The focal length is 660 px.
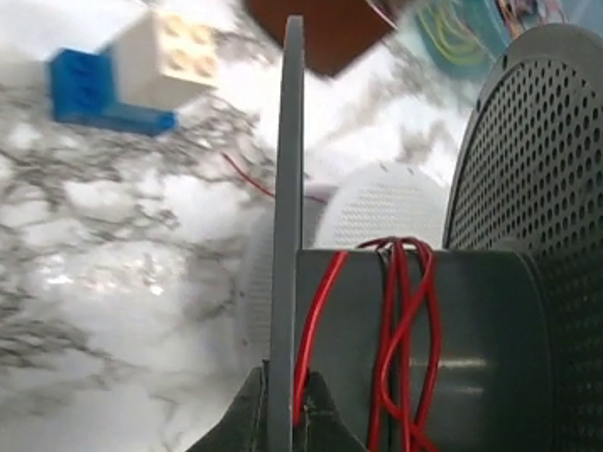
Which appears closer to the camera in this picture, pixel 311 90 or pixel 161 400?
pixel 161 400

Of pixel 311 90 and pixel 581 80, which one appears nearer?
pixel 581 80

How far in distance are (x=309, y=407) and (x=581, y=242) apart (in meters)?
0.07

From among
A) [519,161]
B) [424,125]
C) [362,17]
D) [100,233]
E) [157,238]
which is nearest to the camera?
[519,161]

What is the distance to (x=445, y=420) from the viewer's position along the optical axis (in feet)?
0.50

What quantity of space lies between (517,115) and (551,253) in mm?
46

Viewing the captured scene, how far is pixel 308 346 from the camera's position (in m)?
0.15

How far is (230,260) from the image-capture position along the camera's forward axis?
1.353 feet

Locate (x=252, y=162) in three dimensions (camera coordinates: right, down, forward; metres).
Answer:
(-0.032, -0.040, 0.443)

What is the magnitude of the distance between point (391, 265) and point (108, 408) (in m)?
0.22

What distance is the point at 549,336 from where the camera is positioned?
0.16 meters

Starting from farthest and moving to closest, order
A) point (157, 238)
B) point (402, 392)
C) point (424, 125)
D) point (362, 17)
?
point (424, 125)
point (362, 17)
point (157, 238)
point (402, 392)

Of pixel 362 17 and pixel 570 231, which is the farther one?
pixel 362 17

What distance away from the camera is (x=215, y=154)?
421mm

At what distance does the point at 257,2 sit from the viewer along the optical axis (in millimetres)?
457

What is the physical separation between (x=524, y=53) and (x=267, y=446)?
0.448 ft

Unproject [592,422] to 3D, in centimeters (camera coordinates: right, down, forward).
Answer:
(6.2, 4.2, 13.5)

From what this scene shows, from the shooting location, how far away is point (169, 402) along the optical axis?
14.20 inches

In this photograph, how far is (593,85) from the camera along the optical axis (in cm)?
14.7

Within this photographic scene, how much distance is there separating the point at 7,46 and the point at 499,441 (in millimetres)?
303

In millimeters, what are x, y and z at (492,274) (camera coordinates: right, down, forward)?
(50, 13, 172)

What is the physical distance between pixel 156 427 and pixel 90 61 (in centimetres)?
19.3

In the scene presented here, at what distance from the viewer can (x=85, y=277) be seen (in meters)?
0.34
